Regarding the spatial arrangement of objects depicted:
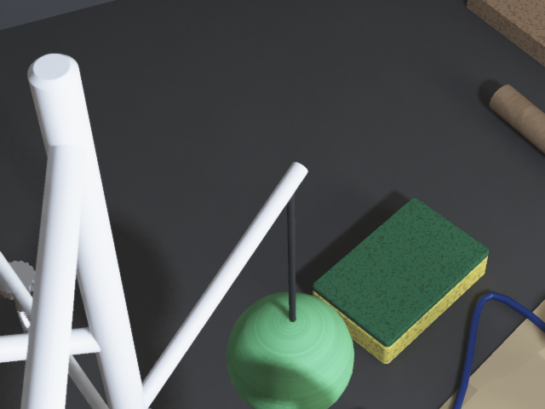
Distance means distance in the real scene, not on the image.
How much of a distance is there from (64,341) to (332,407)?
1.852 feet

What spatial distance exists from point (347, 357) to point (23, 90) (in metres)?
0.52

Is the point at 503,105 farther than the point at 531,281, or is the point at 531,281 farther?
the point at 503,105

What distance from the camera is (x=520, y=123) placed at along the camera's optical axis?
1009mm

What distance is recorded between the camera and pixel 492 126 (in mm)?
1035

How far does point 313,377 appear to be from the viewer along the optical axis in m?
0.63

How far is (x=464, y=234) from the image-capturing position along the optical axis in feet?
3.05

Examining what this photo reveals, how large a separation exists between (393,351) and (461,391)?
0.05m

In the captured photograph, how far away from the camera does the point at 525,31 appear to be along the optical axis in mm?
1072

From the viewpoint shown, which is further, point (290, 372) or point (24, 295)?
point (290, 372)

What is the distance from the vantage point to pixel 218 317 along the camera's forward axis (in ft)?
3.03

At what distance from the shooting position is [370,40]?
1.10m

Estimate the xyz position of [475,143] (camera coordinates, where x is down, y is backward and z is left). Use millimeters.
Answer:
(-49, -1024, -164)

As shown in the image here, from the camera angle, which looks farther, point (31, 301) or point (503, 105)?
point (503, 105)

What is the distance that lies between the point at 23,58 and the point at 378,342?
1.387 ft

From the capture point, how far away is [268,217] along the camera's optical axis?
542 mm

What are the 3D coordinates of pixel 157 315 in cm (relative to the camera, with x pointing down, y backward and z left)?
(8.1, -92.6, 8.4)
